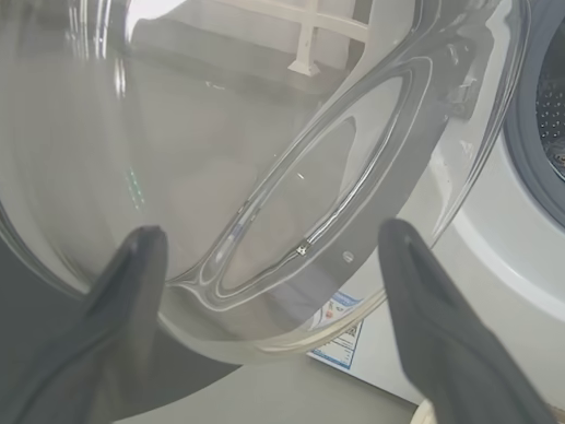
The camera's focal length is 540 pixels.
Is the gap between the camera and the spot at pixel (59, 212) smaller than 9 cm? no
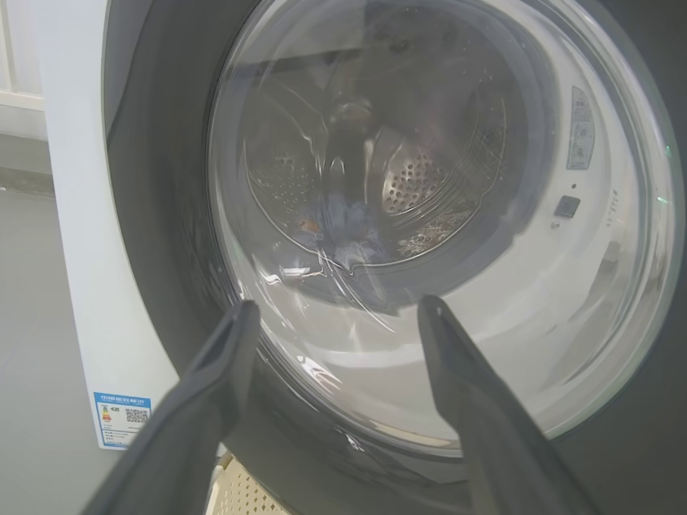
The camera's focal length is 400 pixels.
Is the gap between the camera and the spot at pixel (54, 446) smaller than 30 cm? no
